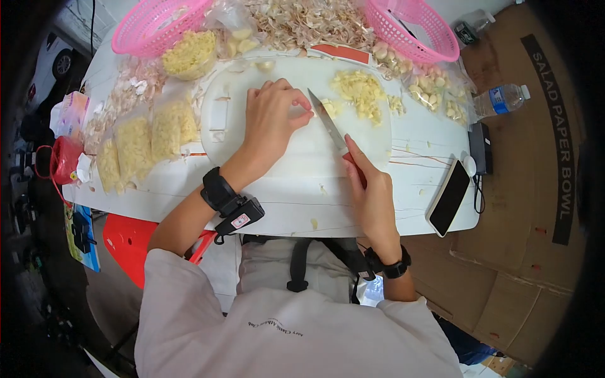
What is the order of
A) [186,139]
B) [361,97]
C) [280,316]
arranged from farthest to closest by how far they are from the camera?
[361,97]
[186,139]
[280,316]

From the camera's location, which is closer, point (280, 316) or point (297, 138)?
point (280, 316)

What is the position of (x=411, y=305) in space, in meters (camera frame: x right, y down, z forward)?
(0.198, 0.202, 0.248)

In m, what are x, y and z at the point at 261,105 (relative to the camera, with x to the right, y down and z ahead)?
(-0.044, -0.103, 0.219)

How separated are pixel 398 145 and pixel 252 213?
0.27m

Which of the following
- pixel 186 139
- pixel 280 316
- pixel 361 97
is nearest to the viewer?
pixel 280 316

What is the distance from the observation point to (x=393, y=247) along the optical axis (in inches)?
9.27

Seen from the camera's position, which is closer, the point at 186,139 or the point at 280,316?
the point at 280,316

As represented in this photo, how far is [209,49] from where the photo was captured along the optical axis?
0.22m

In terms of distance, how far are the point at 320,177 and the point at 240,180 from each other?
4.88 inches

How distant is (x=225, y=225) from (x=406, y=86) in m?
0.41

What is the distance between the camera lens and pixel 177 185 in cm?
27.3

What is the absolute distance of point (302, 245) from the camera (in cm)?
36.9

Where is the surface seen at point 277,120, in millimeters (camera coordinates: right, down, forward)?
(-24, -82, 219)

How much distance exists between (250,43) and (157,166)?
26.4cm

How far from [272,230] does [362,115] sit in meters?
0.24

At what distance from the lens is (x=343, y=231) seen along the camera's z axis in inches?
11.98

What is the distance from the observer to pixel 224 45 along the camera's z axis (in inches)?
9.98

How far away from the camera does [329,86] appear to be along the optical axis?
0.29m

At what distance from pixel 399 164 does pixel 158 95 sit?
46.1 cm

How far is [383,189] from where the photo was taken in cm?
22.5

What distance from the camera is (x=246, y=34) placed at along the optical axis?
24.4 centimetres
